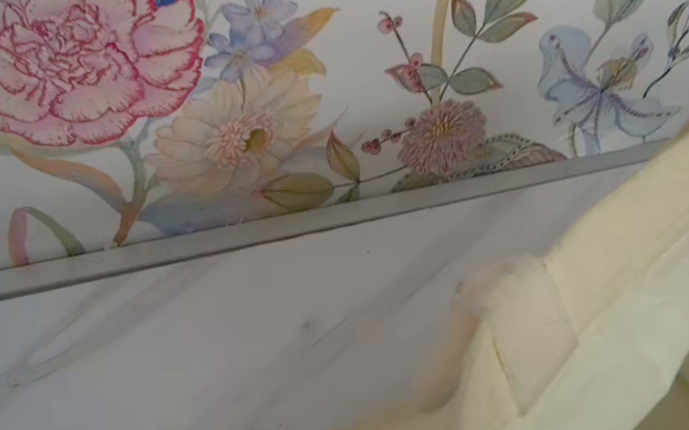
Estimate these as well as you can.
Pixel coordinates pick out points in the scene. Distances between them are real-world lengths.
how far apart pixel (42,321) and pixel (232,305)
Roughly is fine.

13 centimeters

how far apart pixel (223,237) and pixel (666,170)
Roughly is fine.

36 centimeters

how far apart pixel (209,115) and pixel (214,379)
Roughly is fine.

17 centimeters

